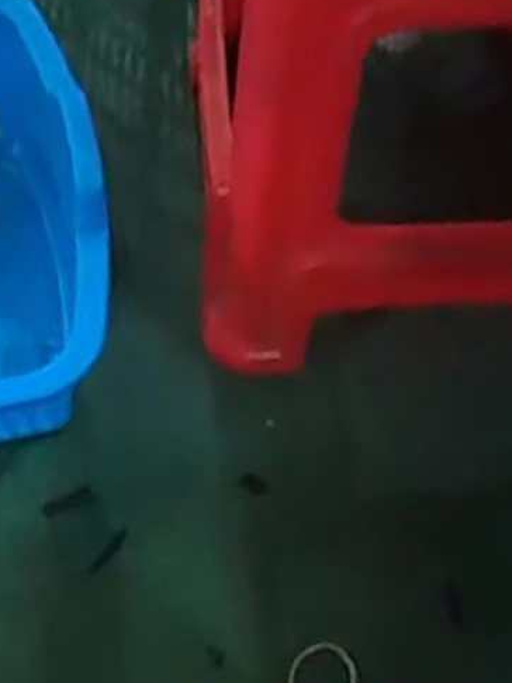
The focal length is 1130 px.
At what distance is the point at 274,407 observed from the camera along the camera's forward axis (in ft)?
3.419

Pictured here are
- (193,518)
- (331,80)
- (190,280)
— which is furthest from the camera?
(190,280)

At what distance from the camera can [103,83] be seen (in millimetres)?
1255

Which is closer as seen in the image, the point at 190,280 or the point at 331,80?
the point at 331,80

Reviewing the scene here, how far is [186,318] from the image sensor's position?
3.540ft

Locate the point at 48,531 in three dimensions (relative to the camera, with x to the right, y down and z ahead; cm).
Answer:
(-17.6, 16.2, 97.6)

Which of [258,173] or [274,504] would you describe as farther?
[274,504]

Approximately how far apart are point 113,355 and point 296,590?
0.913ft

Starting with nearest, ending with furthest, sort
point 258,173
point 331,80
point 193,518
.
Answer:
point 331,80 → point 258,173 → point 193,518

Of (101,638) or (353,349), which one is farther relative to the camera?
(353,349)

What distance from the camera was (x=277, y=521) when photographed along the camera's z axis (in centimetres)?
99.0

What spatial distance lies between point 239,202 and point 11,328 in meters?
0.250

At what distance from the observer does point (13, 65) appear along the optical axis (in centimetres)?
106.6

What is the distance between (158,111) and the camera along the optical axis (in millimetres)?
1225

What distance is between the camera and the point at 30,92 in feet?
3.590

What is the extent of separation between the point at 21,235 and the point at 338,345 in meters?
0.309

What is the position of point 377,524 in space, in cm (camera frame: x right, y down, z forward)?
(10.5, 15.8, 97.0)

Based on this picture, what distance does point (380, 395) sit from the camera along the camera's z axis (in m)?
1.035

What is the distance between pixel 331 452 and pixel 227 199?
0.811 feet

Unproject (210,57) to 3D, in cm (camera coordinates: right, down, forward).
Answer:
(-4.1, -26.1, 104.3)

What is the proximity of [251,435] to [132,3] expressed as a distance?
1.720 feet

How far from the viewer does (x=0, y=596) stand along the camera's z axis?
0.955 m

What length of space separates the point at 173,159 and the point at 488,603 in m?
0.545
